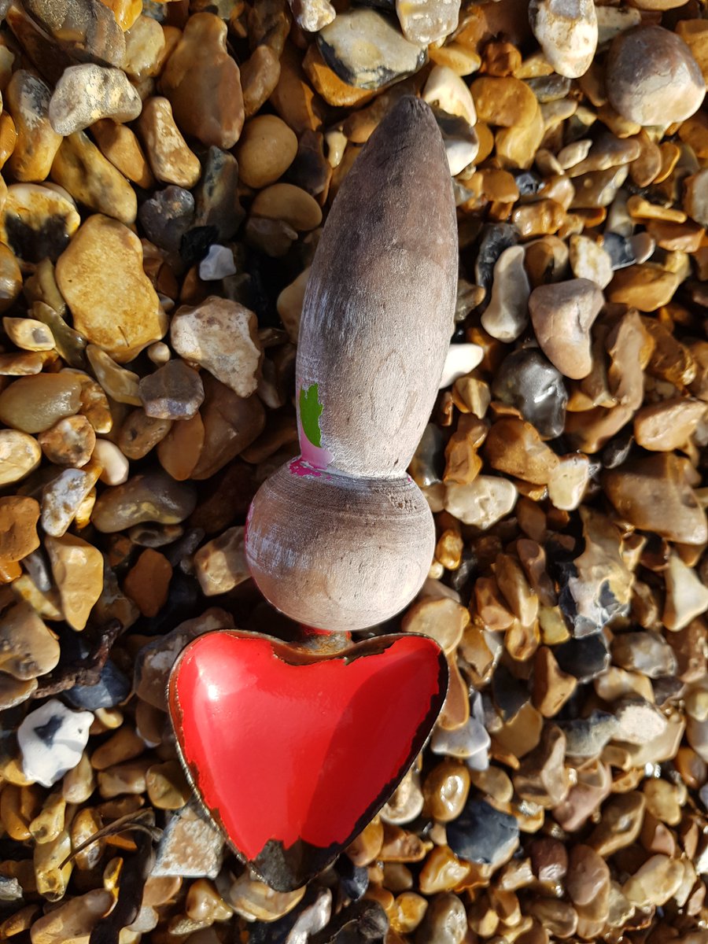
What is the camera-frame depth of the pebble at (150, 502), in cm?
16.9
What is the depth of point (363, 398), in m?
0.139
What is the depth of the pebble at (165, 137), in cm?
16.1
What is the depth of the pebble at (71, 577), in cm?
16.1
